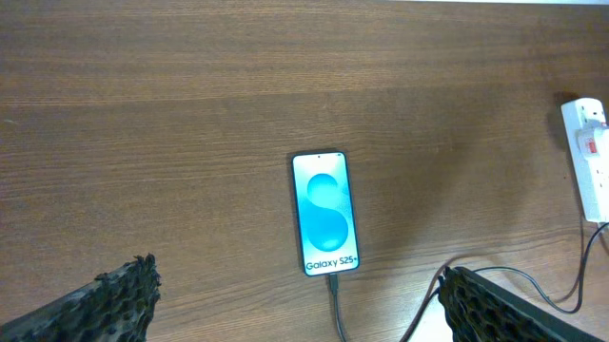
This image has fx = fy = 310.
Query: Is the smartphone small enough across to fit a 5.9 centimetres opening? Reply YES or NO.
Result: NO
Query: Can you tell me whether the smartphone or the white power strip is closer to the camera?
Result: the smartphone
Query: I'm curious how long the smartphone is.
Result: 15.7 centimetres
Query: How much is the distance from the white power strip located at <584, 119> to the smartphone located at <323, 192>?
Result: 47.0 centimetres
